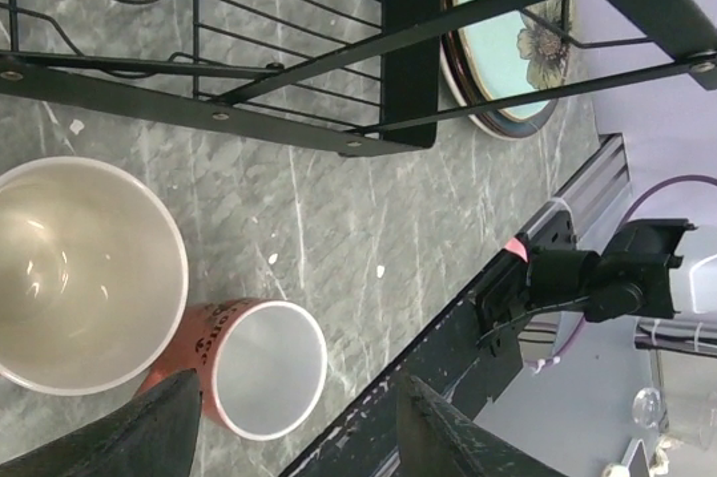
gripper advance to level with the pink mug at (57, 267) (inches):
4.6
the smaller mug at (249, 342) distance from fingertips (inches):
7.5
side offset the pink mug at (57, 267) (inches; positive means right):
-4.9
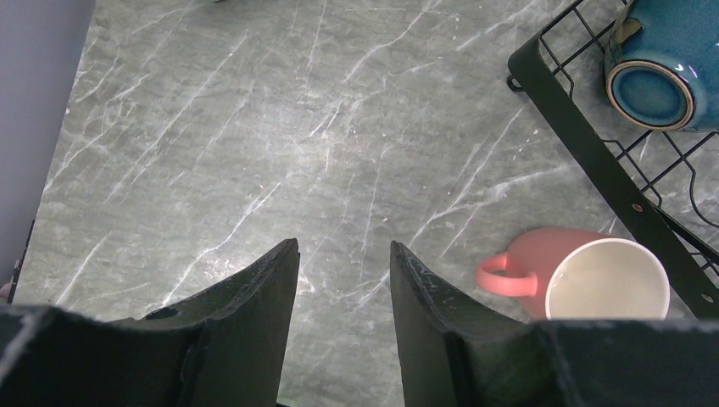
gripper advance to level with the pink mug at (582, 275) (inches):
2.9
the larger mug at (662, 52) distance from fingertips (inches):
9.6
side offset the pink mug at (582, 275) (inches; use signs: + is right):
7.9
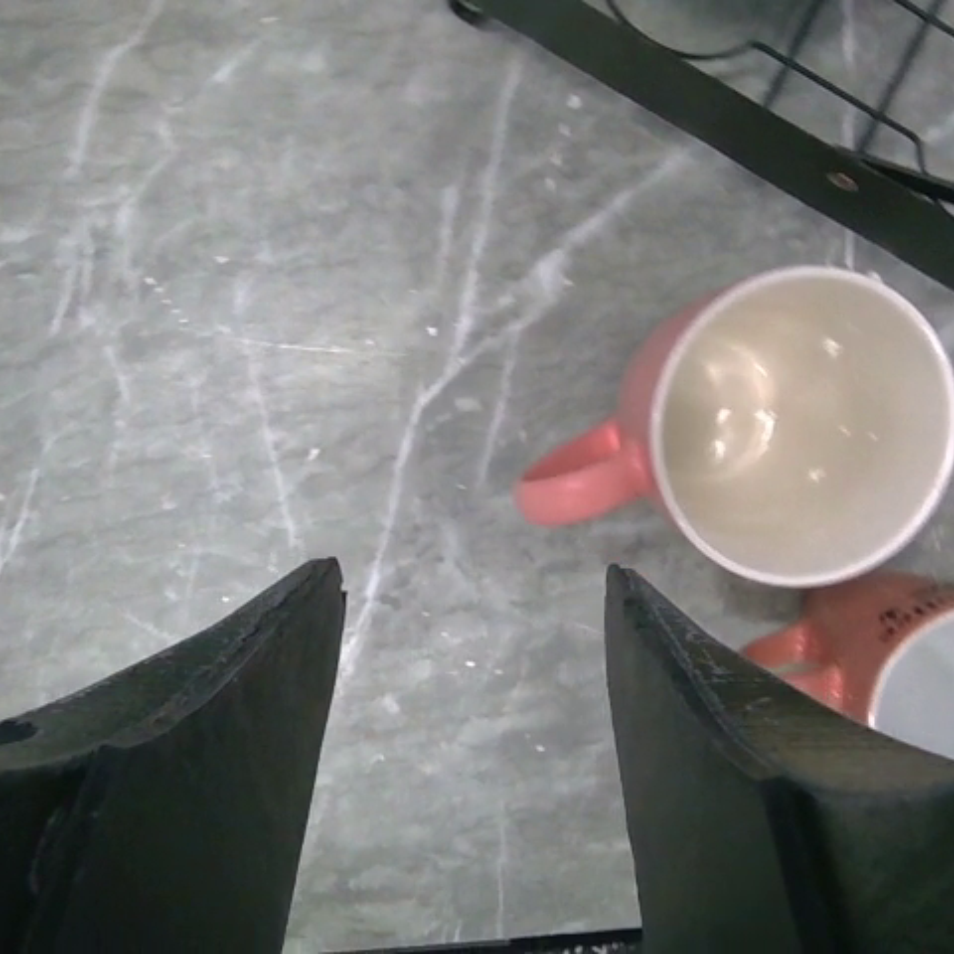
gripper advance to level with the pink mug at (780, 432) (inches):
5.3
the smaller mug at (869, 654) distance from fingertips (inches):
6.3
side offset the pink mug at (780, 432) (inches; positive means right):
4.1
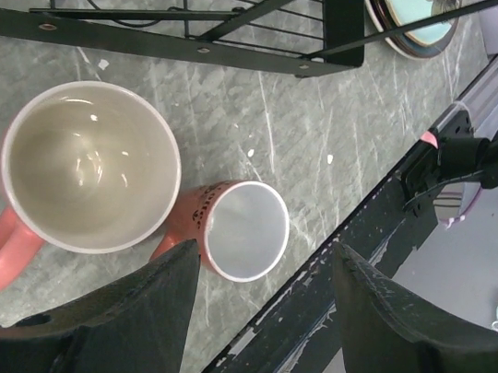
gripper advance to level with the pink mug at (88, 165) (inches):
4.4
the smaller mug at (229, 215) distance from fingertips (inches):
7.4
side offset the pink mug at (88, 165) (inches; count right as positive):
-5.1
